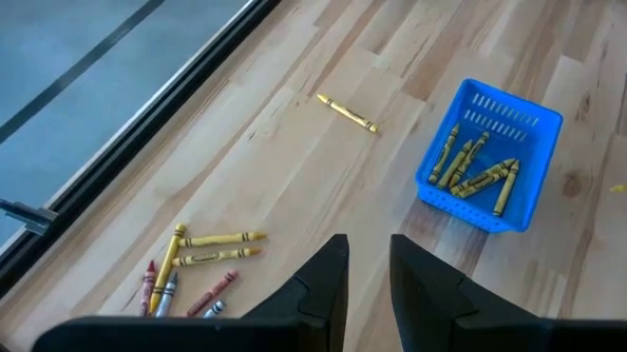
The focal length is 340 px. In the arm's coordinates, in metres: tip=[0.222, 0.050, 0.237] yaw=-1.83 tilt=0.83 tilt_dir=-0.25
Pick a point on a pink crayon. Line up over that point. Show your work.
Pink crayon: pixel (149, 277)
Spot straight below the gripper: (353, 331)
Error right in the image ≈ -0.208 m
Error up in the image ≈ 0.051 m
Image right, in the arm's axes = (cos(yaw), sin(yaw)) = (cos(-1.83), sin(-1.83)) = (-0.256, -0.967)
Image up, in the arm's axes = (-sin(yaw), cos(yaw)) = (0.967, -0.256)
Move = error right · image right + error up · image up = -0.208 · (-0.256, -0.967) + 0.051 · (0.967, -0.256) = (0.103, 0.188) m
Target = tip + move = (0.222, 0.050) + (0.103, 0.188) = (0.325, 0.238) m
Distance to move = √(0.103² + 0.188²) = 0.214 m
Lined up already (within 0.02 m)? 0.214 ≥ 0.02, so no
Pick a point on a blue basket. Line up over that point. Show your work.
Blue basket: pixel (524, 124)
Spot straight below the gripper: (353, 331)
Error right in the image ≈ 0.201 m
Error up in the image ≈ 0.218 m
Image right, in the arm's axes = (cos(yaw), sin(yaw)) = (cos(-1.83), sin(-1.83)) = (-0.256, -0.967)
Image up, in the arm's axes = (-sin(yaw), cos(yaw)) = (0.967, -0.256)
Move = error right · image right + error up · image up = 0.201 · (-0.256, -0.967) + 0.218 · (0.967, -0.256) = (0.159, -0.250) m
Target = tip + move = (0.222, 0.050) + (0.159, -0.250) = (0.381, -0.200) m
Distance to move = √(0.159² + (-0.250)²) = 0.296 m
Lined up already (within 0.02 m)? 0.296 ≥ 0.02, so no
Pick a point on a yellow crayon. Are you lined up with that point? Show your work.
Yellow crayon: pixel (329, 101)
Spot straight below the gripper: (353, 331)
Error right in the image ≈ -0.026 m
Error up in the image ≈ 0.276 m
Image right, in the arm's axes = (cos(yaw), sin(yaw)) = (cos(-1.83), sin(-1.83)) = (-0.256, -0.967)
Image up, in the arm's axes = (-sin(yaw), cos(yaw)) = (0.967, -0.256)
Move = error right · image right + error up · image up = -0.026 · (-0.256, -0.967) + 0.276 · (0.967, -0.256) = (0.274, -0.046) m
Target = tip + move = (0.222, 0.050) + (0.274, -0.046) = (0.496, 0.004) m
Distance to move = √(0.274² + (-0.046)²) = 0.278 m
Lined up (within 0.02 m)? 0.278 ≥ 0.02, so no
